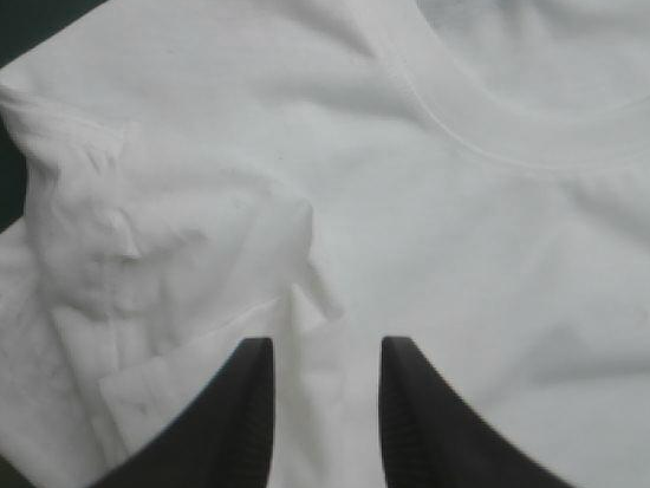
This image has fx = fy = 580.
**the camera and the T-shirt seen at (x=485, y=267) less than 60 cm apart?
[a] No
[b] Yes**
b

**I want to know how far the collar seen at (x=520, y=136) is from the camera.
[a] 44.5 cm
[b] 89.9 cm
[c] 181.7 cm
[d] 22.0 cm**
d

**Depth reading at the spot at pixel (x=223, y=451)?
[a] 12.9 cm
[b] 2.7 cm
[c] 4.6 cm
[d] 7.7 cm**
d

**How far off is the spot at pixel (x=353, y=292) from whoever took this picture?
[a] 36.4 cm
[b] 20.9 cm**
b

**depth check: the spot at pixel (x=624, y=106) vs the spot at pixel (x=254, y=430), which is farther
[a] the spot at pixel (x=624, y=106)
[b] the spot at pixel (x=254, y=430)**
a

**Please tell me whether the spot at pixel (x=253, y=456) or the spot at pixel (x=229, y=177) is farther from the camera.
[a] the spot at pixel (x=229, y=177)
[b] the spot at pixel (x=253, y=456)**
a

**Checking: how far is the spot at pixel (x=613, y=53) from my camera right now?
[a] 22.6 cm
[b] 13.0 cm**
a

**I'm wondering how far the T-shirt seen at (x=485, y=267) is from the collar seen at (x=520, y=136).
[a] 2.9 cm
[b] 9.3 cm
[c] 5.1 cm
[d] 1.6 cm**
c

